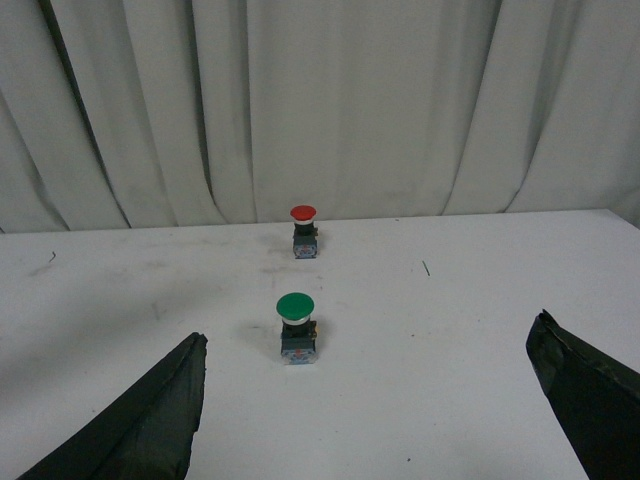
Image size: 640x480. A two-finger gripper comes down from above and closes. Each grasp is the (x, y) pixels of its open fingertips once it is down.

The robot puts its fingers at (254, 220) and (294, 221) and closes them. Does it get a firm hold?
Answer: No

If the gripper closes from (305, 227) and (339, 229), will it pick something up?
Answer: No

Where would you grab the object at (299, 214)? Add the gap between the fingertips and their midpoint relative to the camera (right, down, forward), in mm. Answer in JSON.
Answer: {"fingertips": [[285, 230], [323, 228]], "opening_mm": 57, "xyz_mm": [-24, -24, 596]}

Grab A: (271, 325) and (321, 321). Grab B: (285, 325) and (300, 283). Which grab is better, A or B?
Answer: A

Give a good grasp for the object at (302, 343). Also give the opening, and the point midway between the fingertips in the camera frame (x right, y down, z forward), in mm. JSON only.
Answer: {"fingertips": [[267, 328], [325, 323]], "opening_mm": 60, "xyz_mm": [-25, 85, 418]}

